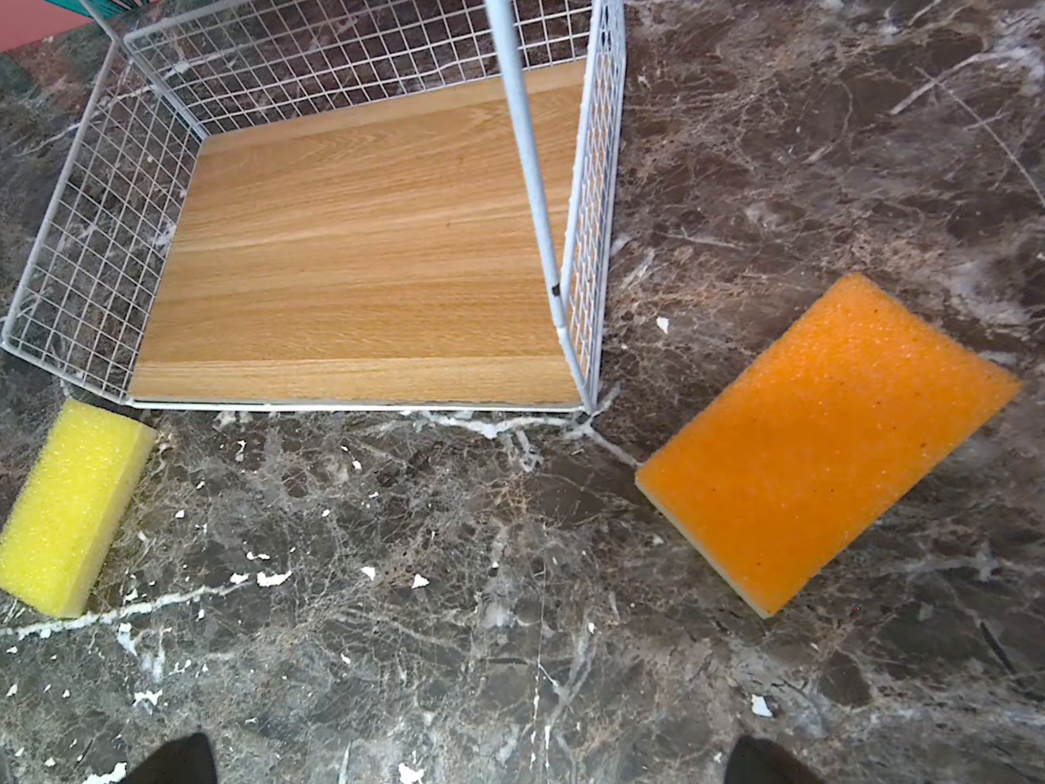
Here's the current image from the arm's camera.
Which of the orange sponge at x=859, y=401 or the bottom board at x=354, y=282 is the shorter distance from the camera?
The orange sponge, by the look of it.
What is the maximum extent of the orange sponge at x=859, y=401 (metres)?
0.117 m.
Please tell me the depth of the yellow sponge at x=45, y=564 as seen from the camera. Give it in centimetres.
Looks like 32.7 cm.
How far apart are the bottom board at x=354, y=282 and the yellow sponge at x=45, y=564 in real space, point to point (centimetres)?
Estimated: 24.2 cm.
